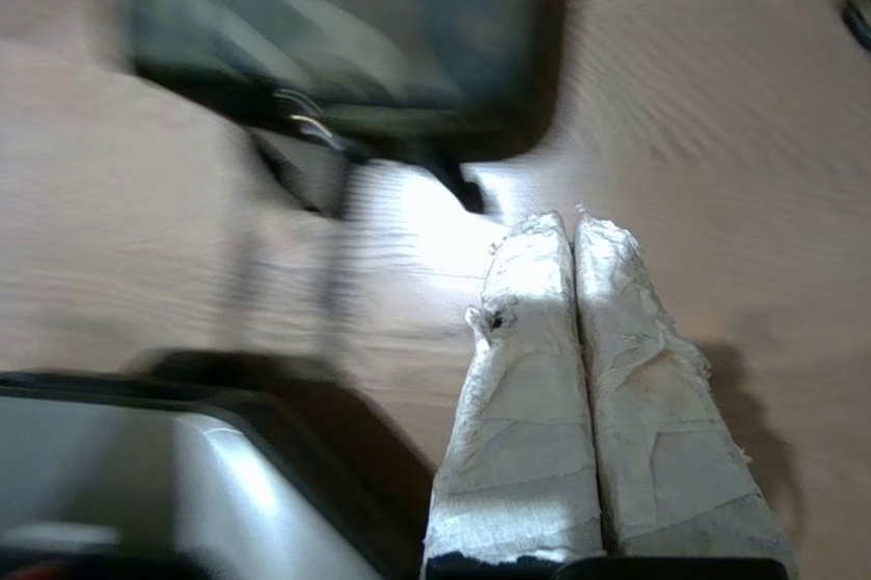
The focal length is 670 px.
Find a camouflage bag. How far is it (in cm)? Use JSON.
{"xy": [343, 7], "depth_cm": 49.1}
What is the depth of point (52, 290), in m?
0.684
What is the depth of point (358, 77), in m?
0.492
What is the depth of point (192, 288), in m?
0.677
